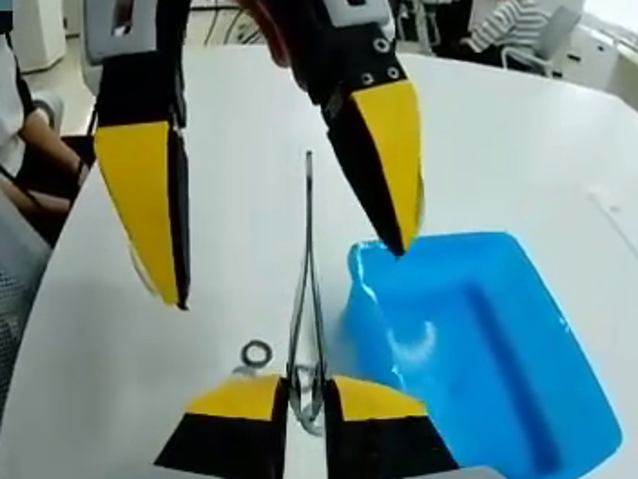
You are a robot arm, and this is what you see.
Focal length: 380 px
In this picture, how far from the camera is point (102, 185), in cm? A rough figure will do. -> 32 cm or so.
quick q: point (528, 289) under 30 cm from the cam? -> Yes.
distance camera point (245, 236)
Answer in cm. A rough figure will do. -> I'd estimate 29 cm.
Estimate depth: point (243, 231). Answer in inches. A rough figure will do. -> 12 in from the camera.
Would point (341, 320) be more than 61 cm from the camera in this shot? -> No.
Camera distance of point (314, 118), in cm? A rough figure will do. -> Around 44 cm.
